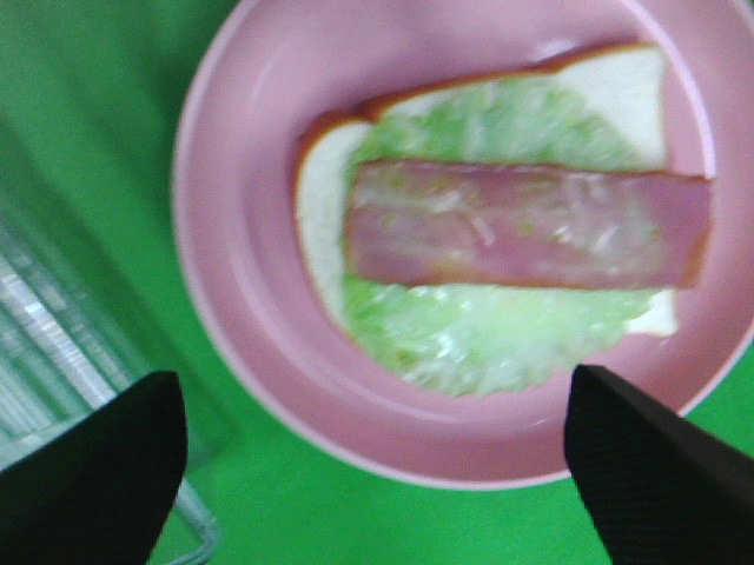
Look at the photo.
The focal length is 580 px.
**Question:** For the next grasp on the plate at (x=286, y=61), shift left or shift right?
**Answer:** left

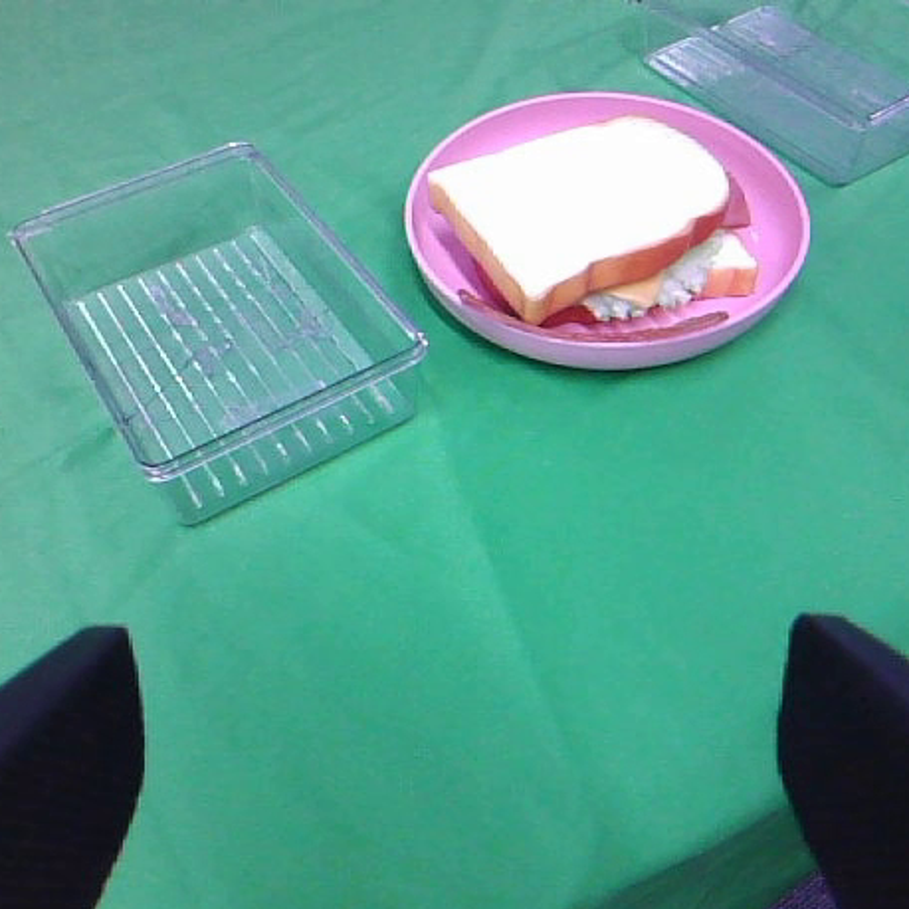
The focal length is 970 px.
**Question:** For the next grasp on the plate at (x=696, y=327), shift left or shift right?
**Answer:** right

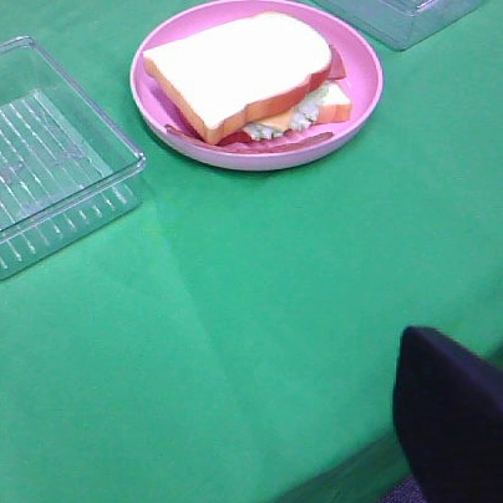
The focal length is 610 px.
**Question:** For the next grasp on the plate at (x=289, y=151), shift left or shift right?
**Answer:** right

